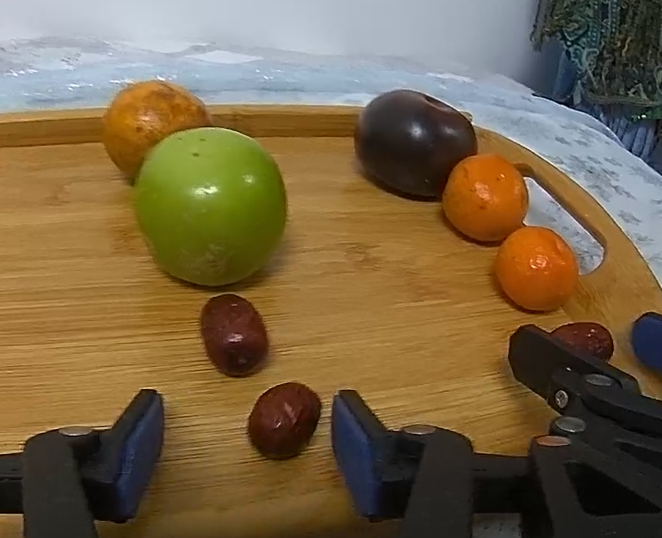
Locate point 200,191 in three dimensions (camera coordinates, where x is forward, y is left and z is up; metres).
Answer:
(0.203, 0.044, 0.027)

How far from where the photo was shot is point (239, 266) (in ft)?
0.716

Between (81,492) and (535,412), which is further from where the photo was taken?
(535,412)

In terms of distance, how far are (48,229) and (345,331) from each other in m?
0.135

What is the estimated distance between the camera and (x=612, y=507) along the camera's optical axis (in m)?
0.083

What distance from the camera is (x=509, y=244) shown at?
251 mm

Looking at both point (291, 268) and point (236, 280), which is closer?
point (236, 280)

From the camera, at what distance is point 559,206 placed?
305 mm

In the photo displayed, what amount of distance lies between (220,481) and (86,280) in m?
0.102

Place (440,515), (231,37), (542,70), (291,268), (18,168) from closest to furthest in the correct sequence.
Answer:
(440,515), (291,268), (18,168), (231,37), (542,70)

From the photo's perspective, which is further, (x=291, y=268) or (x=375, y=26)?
(x=375, y=26)

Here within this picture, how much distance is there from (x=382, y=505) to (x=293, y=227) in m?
0.188

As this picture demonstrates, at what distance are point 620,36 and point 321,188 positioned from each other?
0.476 meters

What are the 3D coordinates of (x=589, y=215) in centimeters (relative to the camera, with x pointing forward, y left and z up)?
(27.6, -12.6, 2.5)

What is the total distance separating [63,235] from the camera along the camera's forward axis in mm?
242

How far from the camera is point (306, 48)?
0.678 meters

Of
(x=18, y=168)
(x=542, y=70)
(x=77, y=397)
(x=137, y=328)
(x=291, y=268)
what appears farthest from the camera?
(x=542, y=70)

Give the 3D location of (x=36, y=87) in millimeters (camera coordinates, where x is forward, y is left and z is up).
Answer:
(379, 205, 128)

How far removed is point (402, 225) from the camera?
29.3 cm

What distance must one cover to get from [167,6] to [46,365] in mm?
529

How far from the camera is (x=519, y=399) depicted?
0.695 feet

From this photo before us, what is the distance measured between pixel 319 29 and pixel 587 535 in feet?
2.223

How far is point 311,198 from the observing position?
11.77 inches
